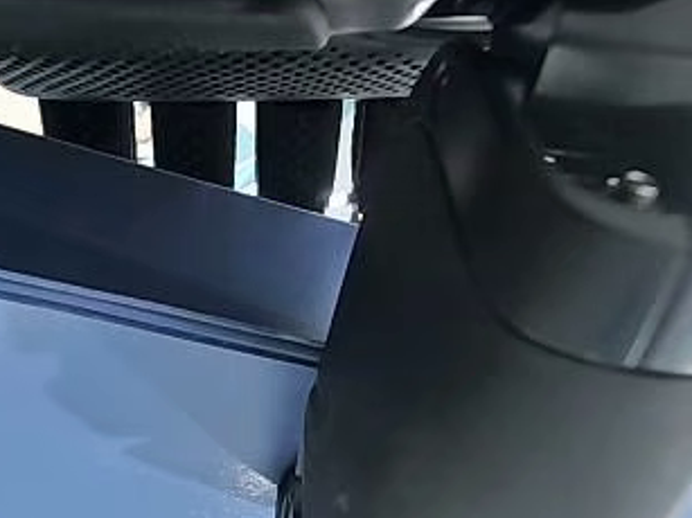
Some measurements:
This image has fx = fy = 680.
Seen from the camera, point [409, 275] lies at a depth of 3 inches.
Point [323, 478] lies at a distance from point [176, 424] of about 1 inch.
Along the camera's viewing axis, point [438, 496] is 3 inches out.
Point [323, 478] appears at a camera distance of 4 inches.
